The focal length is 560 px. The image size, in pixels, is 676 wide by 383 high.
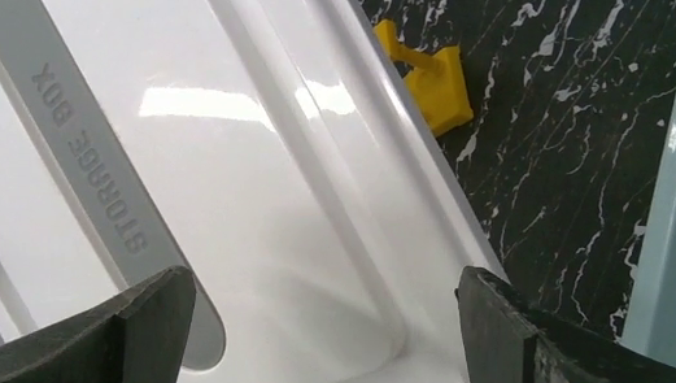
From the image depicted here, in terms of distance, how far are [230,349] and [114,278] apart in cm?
5.3

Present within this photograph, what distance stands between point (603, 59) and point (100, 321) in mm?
418

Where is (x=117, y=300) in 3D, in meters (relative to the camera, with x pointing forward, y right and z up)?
(0.111, -0.043, -0.021)

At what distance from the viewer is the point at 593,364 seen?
76 mm

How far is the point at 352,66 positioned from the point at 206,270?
8.4 centimetres

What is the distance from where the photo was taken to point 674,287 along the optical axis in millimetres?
231

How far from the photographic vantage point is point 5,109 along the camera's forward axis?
21.0cm

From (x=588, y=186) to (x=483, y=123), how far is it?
0.396ft

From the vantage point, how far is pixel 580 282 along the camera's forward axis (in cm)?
40.4

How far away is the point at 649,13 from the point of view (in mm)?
396

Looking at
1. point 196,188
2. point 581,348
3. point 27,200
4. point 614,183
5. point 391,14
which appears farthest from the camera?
point 391,14

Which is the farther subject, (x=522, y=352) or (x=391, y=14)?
(x=391, y=14)

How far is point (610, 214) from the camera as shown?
15.53 inches

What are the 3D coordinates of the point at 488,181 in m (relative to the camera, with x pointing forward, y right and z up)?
(0.488, 0.131, 0.009)

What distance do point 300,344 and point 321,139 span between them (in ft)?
0.216

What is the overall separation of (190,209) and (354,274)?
0.197ft

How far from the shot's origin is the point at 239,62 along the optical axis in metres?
0.166

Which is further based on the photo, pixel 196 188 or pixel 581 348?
pixel 196 188

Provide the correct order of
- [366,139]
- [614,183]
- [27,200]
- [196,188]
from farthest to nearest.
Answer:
[614,183]
[27,200]
[196,188]
[366,139]

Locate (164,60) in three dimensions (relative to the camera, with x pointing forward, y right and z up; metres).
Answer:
(0.177, -0.054, 0.041)

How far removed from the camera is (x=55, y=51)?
194 mm

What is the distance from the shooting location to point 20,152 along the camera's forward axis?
8.34 inches

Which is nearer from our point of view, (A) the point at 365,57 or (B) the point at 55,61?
(A) the point at 365,57
